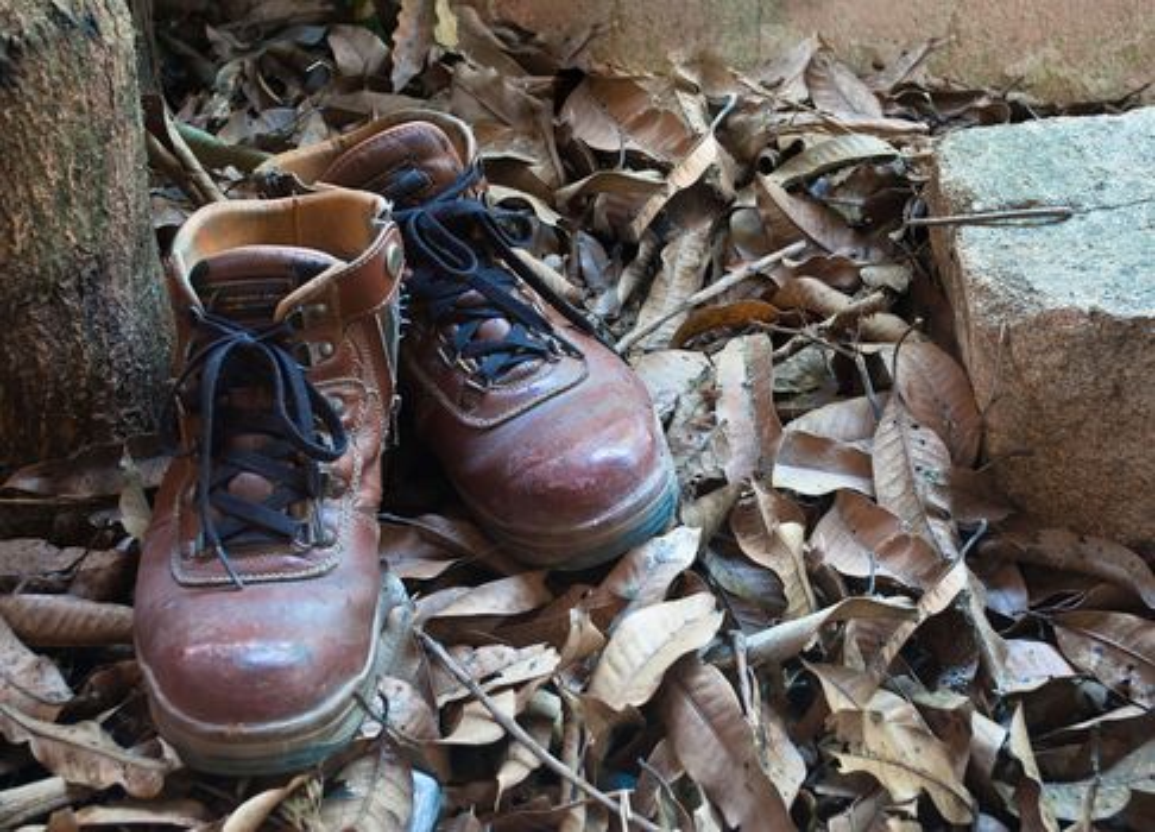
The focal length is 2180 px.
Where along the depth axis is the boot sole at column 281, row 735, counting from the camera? 877 mm
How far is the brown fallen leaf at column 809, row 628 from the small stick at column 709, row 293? 284 mm
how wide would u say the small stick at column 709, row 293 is 7 mm
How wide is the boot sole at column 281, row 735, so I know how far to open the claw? 97 mm
